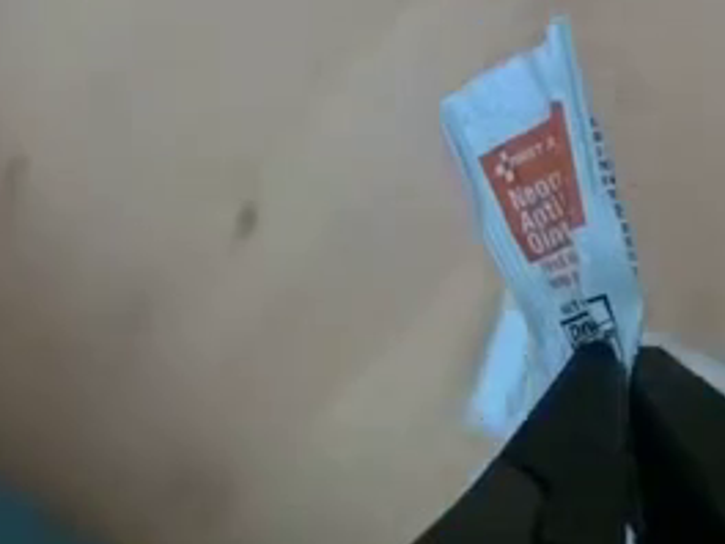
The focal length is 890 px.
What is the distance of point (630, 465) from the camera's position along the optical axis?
3.01 inches

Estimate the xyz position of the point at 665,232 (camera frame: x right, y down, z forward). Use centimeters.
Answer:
(6.2, -0.8, 17.4)

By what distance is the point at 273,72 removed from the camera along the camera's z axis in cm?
18.8

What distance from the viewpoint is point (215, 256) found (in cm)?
19.5

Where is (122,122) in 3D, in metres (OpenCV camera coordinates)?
(-0.048, -0.031, 0.196)

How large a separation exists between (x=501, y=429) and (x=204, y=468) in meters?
0.06

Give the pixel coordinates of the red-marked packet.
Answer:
(591, 314)

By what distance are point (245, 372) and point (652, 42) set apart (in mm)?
109

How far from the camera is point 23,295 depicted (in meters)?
0.20

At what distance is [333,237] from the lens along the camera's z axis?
189 millimetres

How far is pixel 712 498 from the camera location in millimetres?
65

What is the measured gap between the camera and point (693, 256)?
17.4cm

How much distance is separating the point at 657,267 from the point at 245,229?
8.6 centimetres

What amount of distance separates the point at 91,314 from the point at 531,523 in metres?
0.15

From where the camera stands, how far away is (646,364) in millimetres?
96
